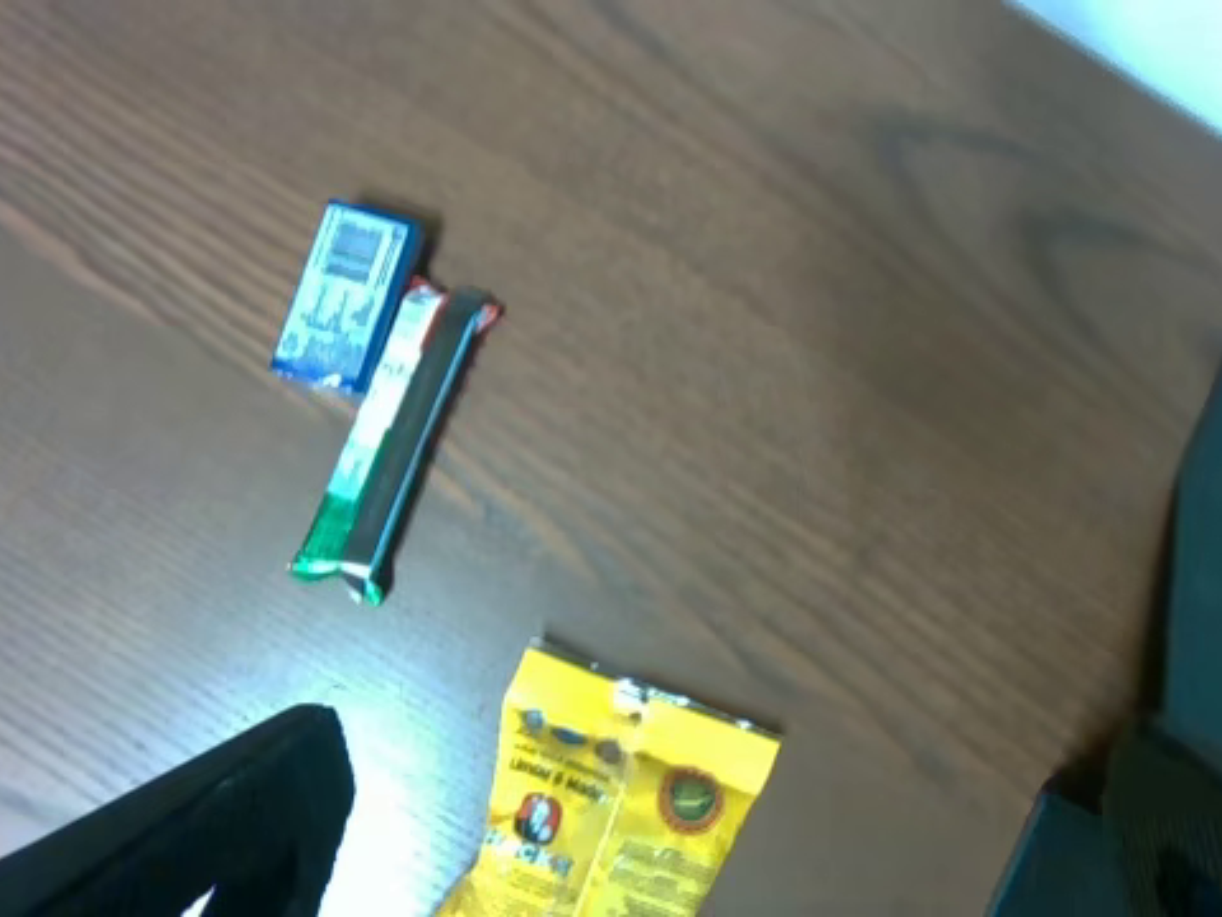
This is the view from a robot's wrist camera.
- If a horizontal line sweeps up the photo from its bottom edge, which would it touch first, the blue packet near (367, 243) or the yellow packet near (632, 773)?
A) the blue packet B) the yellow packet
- B
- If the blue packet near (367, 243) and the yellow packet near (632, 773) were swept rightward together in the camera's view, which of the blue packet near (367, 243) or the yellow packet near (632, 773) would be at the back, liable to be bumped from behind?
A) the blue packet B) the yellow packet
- A
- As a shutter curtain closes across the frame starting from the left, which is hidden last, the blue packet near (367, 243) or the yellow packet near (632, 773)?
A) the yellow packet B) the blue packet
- A
